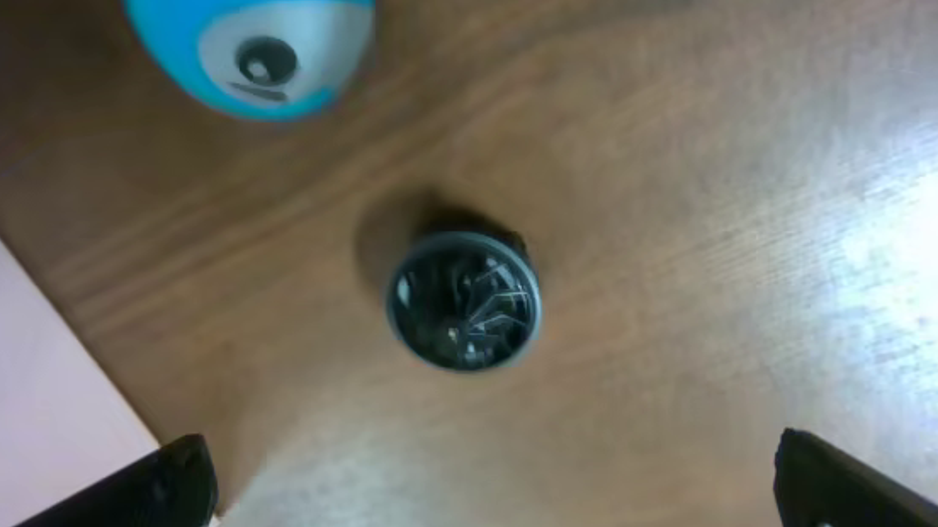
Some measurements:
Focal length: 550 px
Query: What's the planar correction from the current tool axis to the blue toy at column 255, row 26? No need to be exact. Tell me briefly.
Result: That's 50 millimetres left and 68 millimetres up.
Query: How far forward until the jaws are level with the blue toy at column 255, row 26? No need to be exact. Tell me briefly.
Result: I'd say 61 millimetres.
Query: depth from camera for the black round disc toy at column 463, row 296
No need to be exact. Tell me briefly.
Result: 178 millimetres, roughly.
